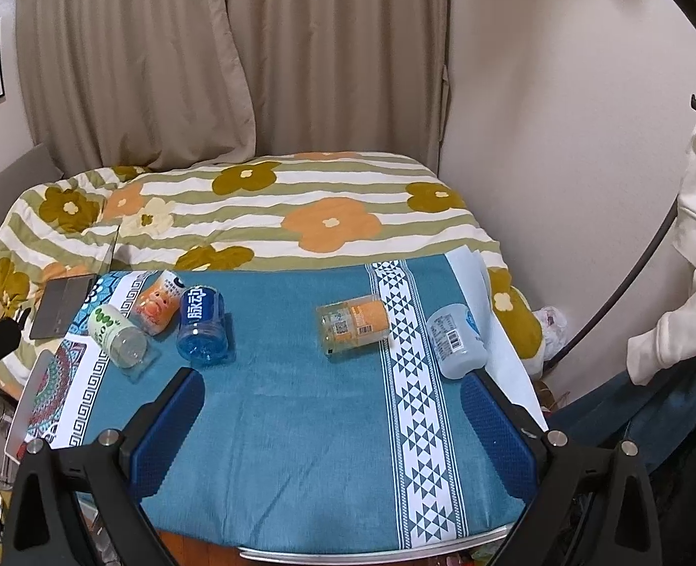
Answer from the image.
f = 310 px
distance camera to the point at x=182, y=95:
104.4 cm.
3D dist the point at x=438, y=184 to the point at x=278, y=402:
102.8 cm.
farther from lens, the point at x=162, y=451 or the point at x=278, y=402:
The point at x=278, y=402.
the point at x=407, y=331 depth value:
40.5 cm.
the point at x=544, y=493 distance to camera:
4.8 cm.
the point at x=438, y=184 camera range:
110.2 cm.
